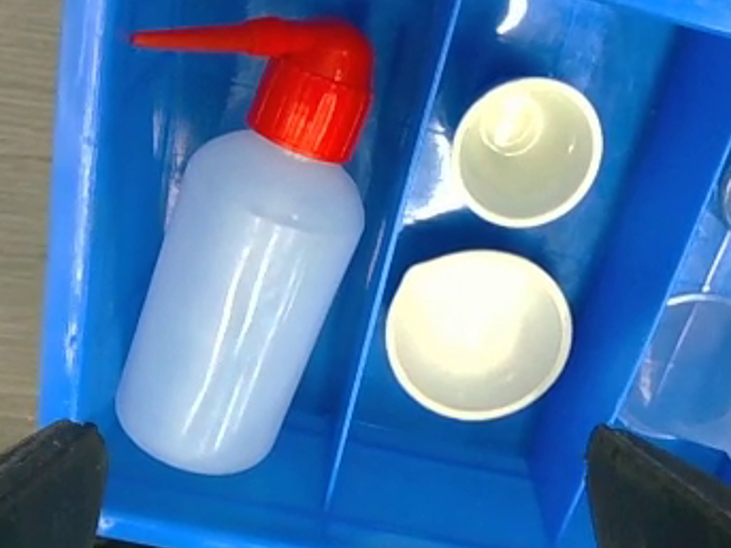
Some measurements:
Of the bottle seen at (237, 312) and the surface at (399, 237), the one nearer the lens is the bottle seen at (237, 312).
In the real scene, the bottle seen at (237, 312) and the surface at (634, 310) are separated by 0.13 meters, point to point.
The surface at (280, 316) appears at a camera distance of 0.26 meters.
